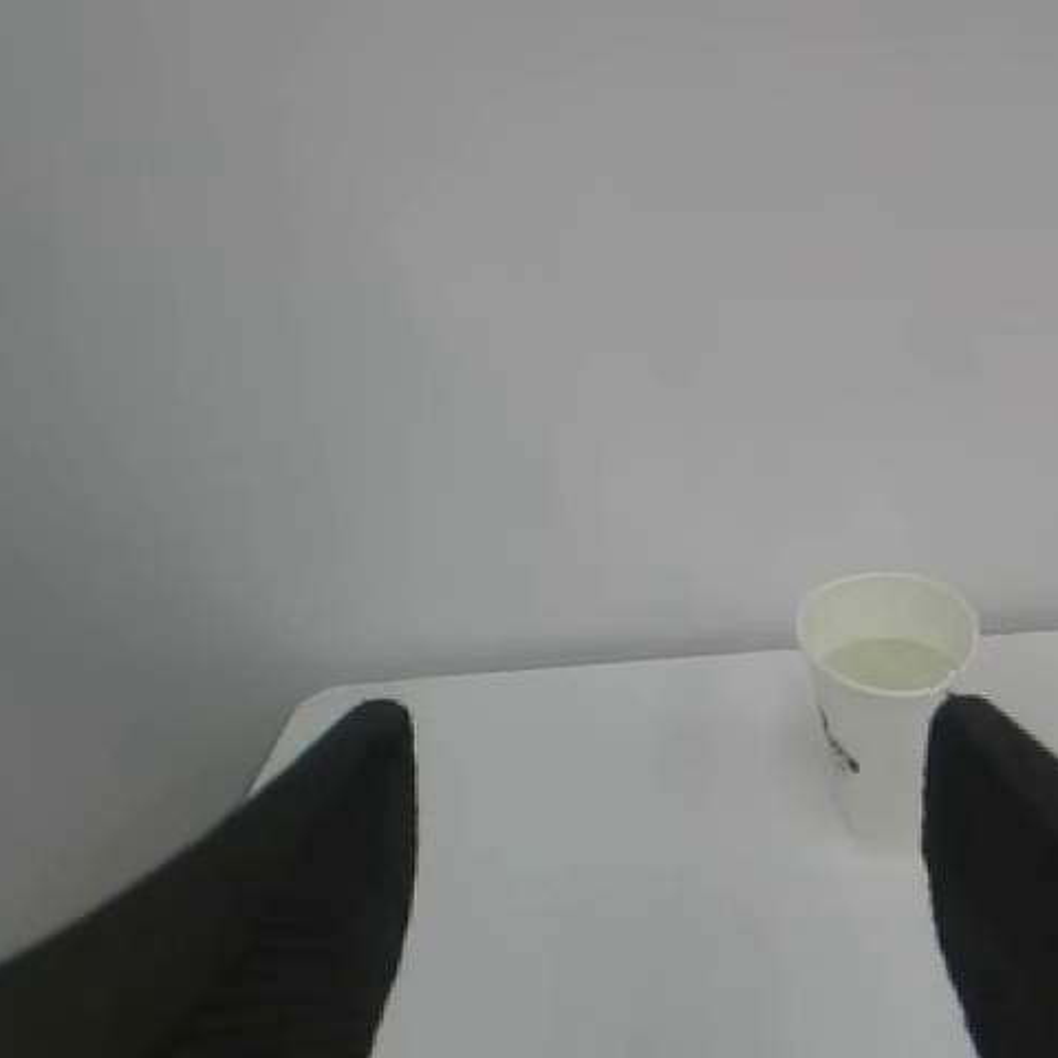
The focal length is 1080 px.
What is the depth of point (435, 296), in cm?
56.8
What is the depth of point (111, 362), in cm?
59.9
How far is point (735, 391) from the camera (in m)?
0.59
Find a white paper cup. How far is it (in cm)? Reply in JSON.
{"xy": [876, 726], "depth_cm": 46.3}
